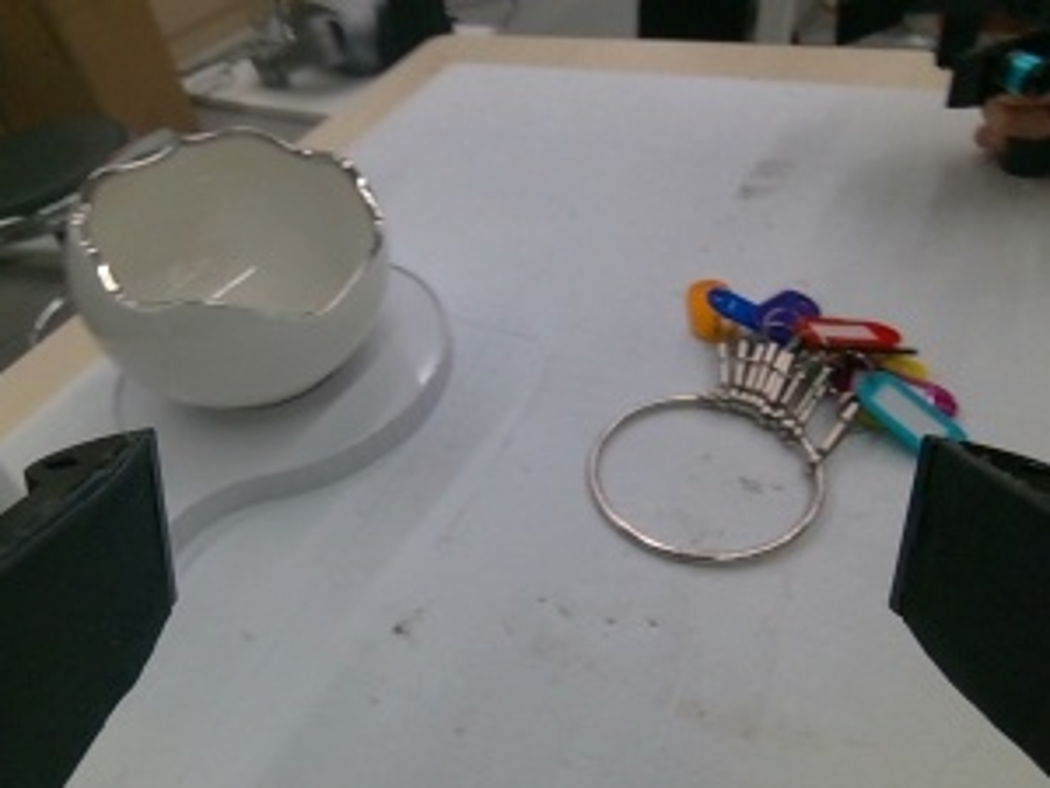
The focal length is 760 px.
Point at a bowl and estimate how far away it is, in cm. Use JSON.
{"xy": [225, 229], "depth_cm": 36.7}
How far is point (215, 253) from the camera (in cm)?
36.8
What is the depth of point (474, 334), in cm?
39.4
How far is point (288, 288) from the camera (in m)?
0.37
